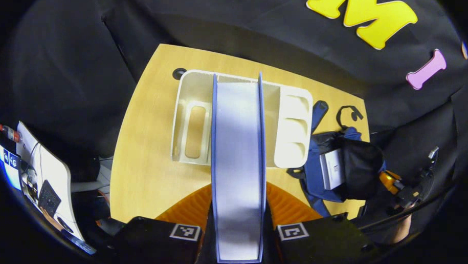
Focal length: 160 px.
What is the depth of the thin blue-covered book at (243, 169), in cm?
11.3
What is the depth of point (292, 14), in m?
0.376
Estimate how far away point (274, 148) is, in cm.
37.0
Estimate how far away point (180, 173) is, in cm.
41.4
